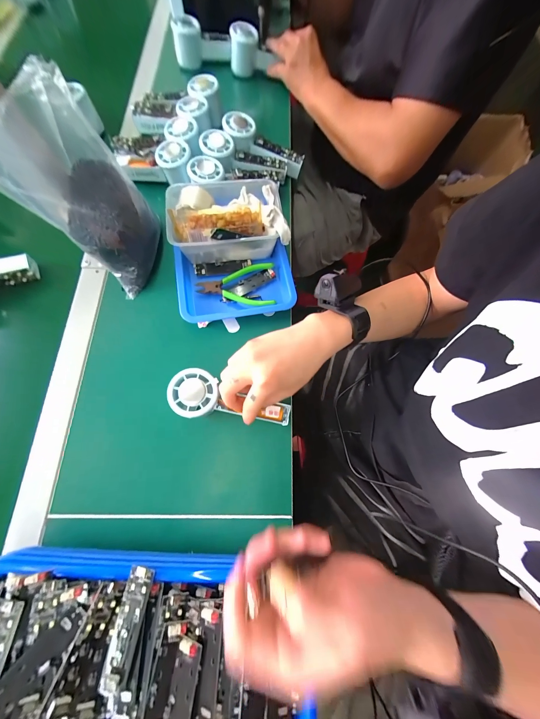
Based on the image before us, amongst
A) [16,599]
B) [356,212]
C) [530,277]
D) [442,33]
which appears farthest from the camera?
[356,212]

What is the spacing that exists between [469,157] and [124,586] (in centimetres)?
188.3

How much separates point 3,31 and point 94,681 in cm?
143.9

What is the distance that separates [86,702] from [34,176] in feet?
1.65

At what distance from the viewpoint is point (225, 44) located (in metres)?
0.54

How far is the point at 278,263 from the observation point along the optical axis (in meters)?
0.41

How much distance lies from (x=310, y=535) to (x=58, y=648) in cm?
23.8

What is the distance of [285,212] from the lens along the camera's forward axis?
0.53 metres

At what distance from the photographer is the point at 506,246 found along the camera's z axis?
220 mm

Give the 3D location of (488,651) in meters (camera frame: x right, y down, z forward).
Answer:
(0.156, 0.208, 0.176)

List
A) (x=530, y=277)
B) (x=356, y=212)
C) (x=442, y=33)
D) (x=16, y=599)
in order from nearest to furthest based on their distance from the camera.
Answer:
(x=530, y=277)
(x=16, y=599)
(x=442, y=33)
(x=356, y=212)

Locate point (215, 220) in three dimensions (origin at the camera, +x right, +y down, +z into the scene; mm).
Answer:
(-76, -192, 341)

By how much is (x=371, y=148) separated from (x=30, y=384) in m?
1.29

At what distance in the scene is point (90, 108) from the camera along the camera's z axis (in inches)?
18.35

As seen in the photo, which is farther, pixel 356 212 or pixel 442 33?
pixel 356 212

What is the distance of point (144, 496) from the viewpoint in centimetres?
39.2

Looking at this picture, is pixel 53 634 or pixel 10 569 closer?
pixel 53 634

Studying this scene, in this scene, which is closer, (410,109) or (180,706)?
(180,706)

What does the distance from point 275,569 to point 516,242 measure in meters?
0.32

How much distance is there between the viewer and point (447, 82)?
352mm

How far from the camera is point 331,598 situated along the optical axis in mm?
154

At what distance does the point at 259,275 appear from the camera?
399 millimetres

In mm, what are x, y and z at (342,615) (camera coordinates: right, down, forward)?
(43, 151, 145)
